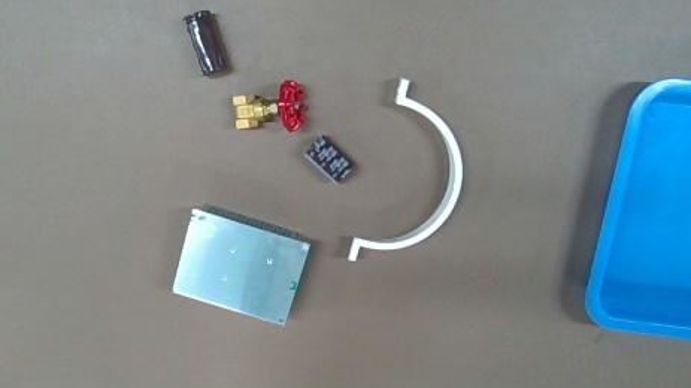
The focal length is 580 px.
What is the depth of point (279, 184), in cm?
63.8
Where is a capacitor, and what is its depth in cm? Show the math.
Pixel: (205, 47)
Edges: (197, 11), (219, 76)
Apparent span = √((219 - 197)² + (76 - 11)²) = 69 px
Physical span ≈ 6.7 cm
Depth = focal length · physical span / apparent span = 580 · 6.7 / 69 = 56.3 cm
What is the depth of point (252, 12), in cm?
60.1
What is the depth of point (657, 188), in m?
0.604
